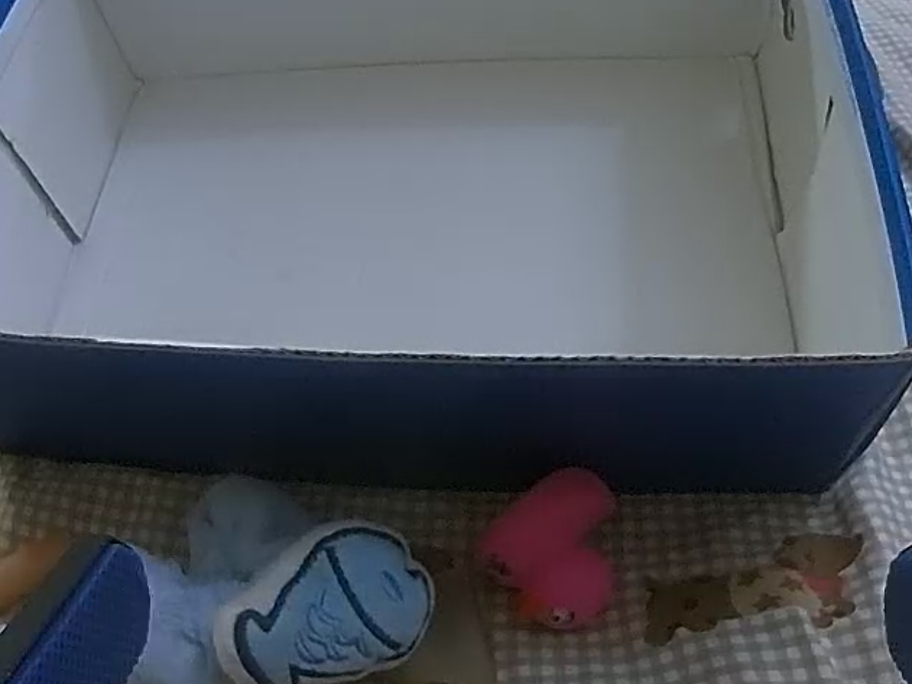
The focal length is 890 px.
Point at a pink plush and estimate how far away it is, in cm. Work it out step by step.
Pixel: (552, 550)
Endpoints: (525, 495), (606, 611)
Apparent size = √((606 - 525)² + (611 - 495)²) = 141 px
True size ≈ 4.4 cm
Depth = focal length · true size / apparent size = 890 · 4.4 / 141 = 27.8 cm
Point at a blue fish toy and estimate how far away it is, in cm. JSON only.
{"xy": [328, 603], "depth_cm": 22.0}
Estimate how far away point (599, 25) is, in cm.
40.2
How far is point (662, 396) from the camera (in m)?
0.221
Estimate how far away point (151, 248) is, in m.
0.383
